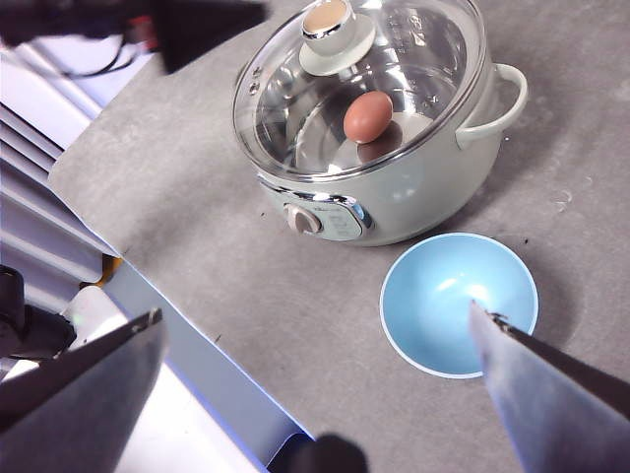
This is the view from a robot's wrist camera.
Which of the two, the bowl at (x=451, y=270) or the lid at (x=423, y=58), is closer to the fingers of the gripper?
bowl
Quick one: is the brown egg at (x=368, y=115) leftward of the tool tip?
nope
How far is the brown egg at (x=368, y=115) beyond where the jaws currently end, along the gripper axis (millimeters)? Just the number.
339
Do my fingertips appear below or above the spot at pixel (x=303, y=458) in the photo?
above
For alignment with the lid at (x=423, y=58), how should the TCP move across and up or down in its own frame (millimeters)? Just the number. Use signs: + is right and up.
[103, 76]
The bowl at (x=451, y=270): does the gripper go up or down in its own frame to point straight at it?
down
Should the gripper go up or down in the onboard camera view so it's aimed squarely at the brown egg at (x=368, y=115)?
up
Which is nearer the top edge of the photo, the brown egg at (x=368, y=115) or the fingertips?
the brown egg at (x=368, y=115)
